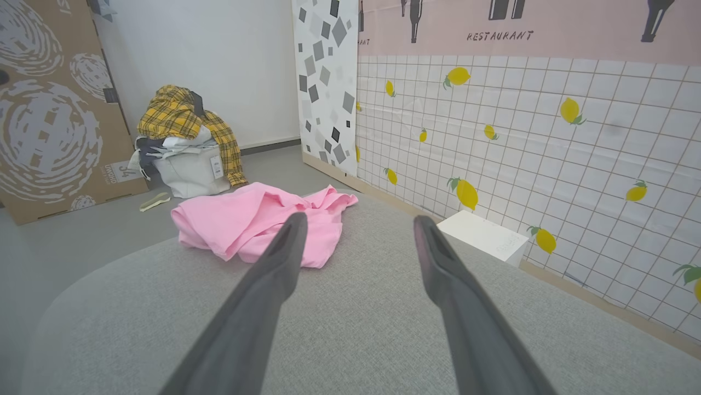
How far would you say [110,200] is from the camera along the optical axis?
1.356 metres

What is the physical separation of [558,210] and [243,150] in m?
1.800

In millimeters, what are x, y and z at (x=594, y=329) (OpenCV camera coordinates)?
(245, 135, 261)

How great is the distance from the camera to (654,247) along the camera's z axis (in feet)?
1.844

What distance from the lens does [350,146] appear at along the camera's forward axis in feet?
4.272

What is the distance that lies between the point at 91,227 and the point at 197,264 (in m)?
1.225

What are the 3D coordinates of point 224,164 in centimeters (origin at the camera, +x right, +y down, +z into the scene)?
(-64.4, -16.0, 138.6)

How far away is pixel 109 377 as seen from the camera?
0.226 meters

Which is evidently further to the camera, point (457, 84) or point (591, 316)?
point (457, 84)

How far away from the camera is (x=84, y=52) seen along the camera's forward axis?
110.2 cm

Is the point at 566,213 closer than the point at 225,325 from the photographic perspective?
No

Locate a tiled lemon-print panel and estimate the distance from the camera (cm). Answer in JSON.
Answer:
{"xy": [547, 137], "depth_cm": 67.4}

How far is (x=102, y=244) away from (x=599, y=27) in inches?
66.48

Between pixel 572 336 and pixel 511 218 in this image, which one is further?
pixel 511 218

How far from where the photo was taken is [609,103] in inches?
22.14

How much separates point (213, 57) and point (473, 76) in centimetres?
150.0

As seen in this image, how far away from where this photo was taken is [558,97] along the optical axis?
63.1cm

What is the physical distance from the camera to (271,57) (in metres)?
1.781
